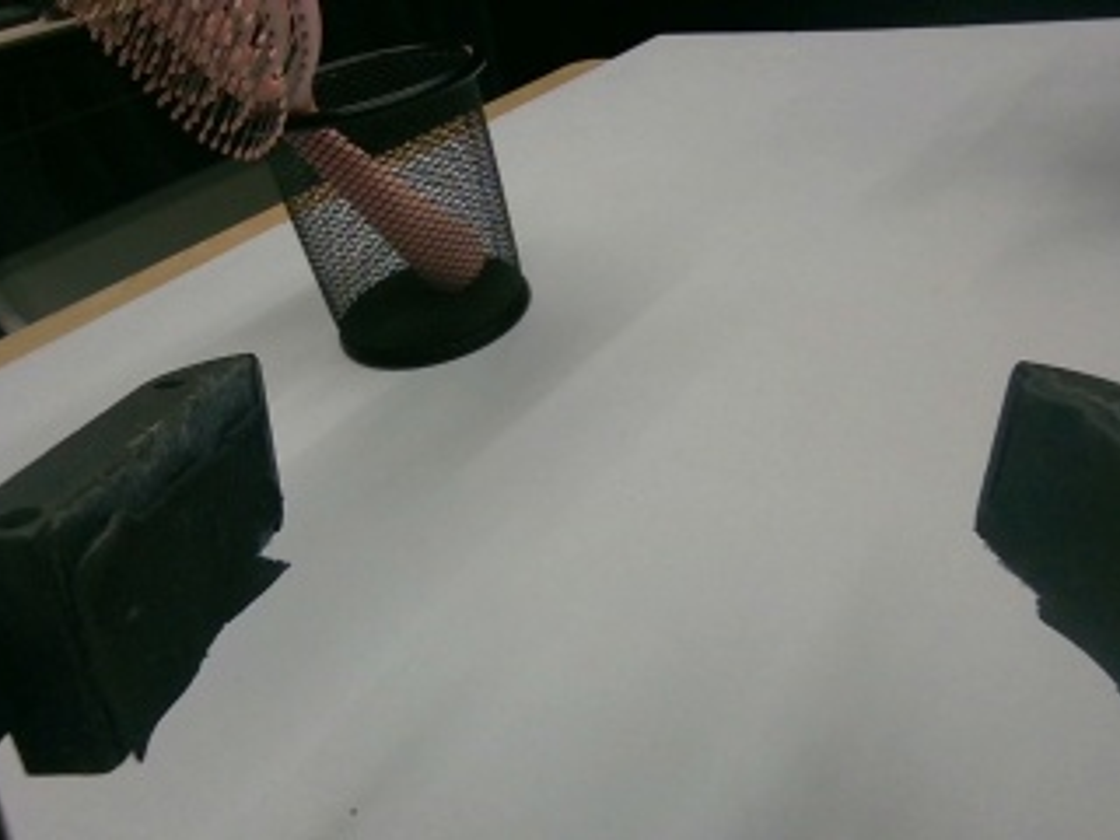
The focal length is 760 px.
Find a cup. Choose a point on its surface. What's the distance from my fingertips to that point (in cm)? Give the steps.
Where the fingertips would meet: at (641, 433), depth ≈ 11.2 cm
Cup: at (379, 162), depth ≈ 25.2 cm
Forward = object depth - fingertip depth = 25.2 - 11.2 = 14.0 cm
Right of the fingertips ≈ -7.4 cm
Down from the fingertips ≈ -8.8 cm
Straight-line distance = √(forward² + right² + down²) = √(14.0² + (-7.4)² + (-8.8)²) = 18.1 cm
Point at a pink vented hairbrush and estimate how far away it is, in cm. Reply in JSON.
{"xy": [222, 57], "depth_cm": 22.4}
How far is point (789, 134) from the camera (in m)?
0.428
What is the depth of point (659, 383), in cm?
26.0
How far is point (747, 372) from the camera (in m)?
0.256
